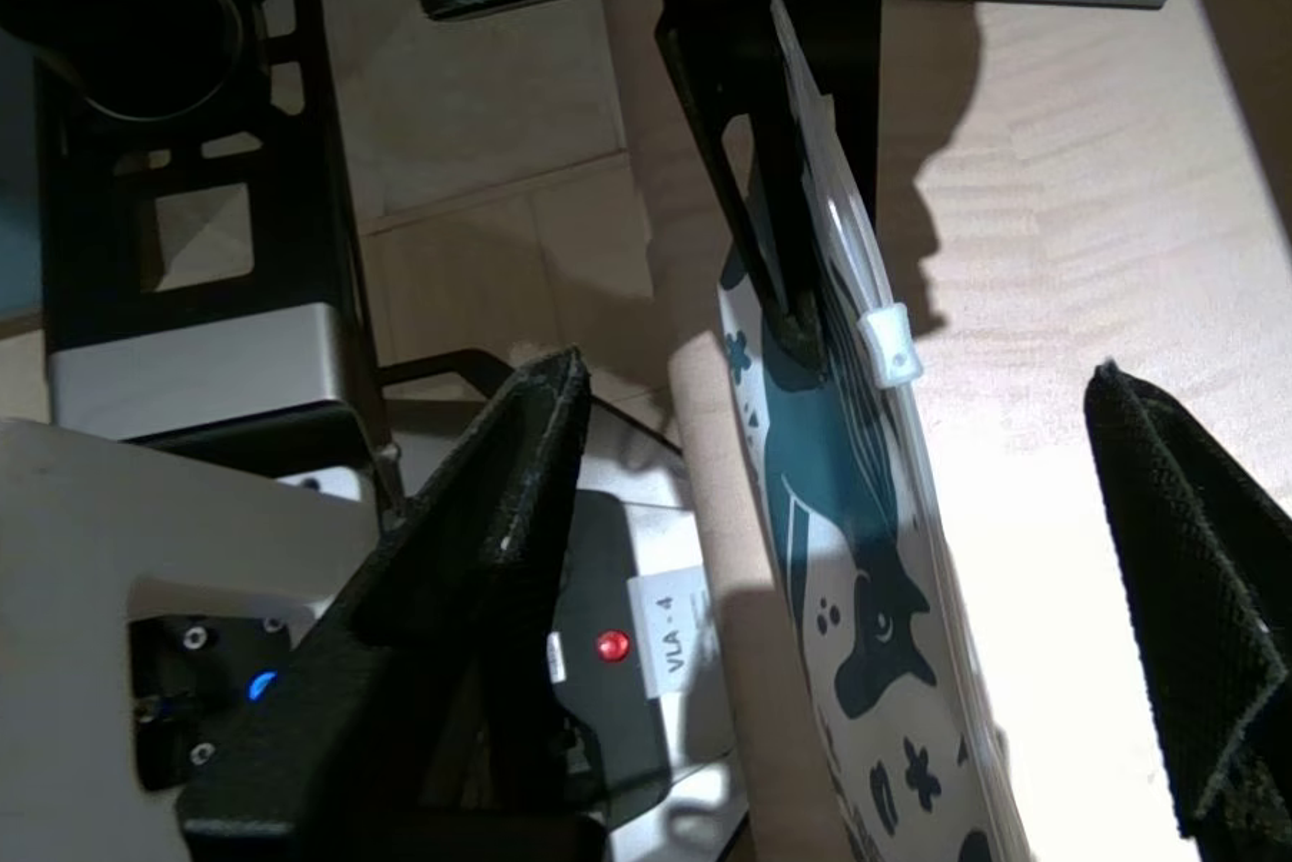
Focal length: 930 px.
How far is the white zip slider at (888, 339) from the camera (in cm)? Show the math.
True size ≈ 1.3 cm
Edge pixels: (879, 308), (902, 386)
Apparent size = √((902 − 879)² + (386 − 308)²) = 81 px
Depth = focal length × true size ÷ apparent size = 930 × 1.3 ÷ 81 = 14.9 cm
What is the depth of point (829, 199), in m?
0.150
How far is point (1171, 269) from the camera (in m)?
0.306
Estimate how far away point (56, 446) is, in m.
0.240
